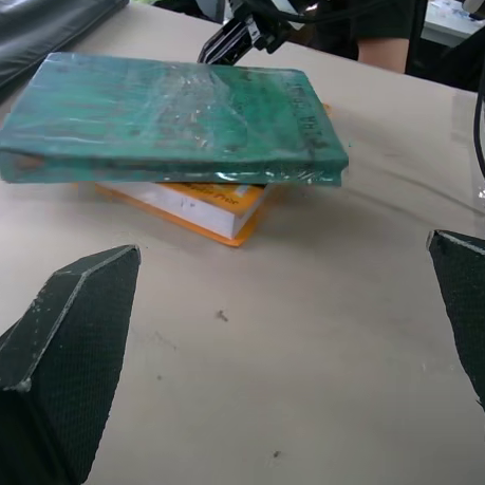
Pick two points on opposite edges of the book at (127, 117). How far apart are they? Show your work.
Physical span: about 24.0 cm
Opposite edges: (7, 117), (329, 119)
Apparent span = sqrt((329 - 7)^2 + (119 - 117)^2) = 322 px
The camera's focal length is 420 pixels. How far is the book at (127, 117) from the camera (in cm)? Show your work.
Distance = focal length * physical span / apparent span = 420 * 24.0 / 322 = 31.3 cm
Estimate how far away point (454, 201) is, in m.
0.377
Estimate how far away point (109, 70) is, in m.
0.363
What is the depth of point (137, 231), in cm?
29.6
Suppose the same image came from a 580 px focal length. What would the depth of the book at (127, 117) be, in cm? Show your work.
Distance = focal length * physical span / apparent span = 580 * 24.0 / 322 = 43.2 cm
